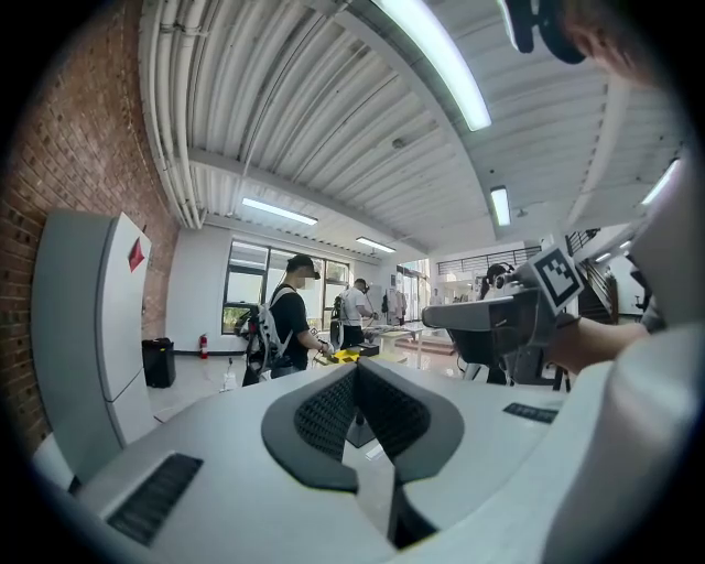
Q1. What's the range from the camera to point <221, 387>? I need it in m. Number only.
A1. 1.61

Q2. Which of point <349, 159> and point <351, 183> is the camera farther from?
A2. point <351, 183>

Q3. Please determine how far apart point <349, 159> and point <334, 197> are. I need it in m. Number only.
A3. 0.82

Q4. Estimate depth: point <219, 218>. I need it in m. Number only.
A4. 2.80

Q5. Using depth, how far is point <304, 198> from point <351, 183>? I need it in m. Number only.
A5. 0.71

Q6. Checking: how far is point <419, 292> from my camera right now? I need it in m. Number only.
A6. 5.29

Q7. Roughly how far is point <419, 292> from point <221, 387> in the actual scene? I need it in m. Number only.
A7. 5.46

